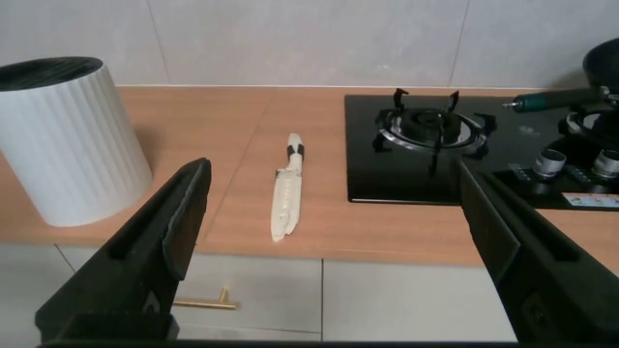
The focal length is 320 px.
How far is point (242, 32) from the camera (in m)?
0.856
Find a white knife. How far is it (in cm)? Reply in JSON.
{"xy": [286, 193], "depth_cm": 47.1}
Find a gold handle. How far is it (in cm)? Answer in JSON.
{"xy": [186, 303], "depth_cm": 57.5}
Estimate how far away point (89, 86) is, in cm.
39.5
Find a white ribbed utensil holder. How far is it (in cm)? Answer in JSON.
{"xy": [70, 145], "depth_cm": 40.1}
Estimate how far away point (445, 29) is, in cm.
82.9
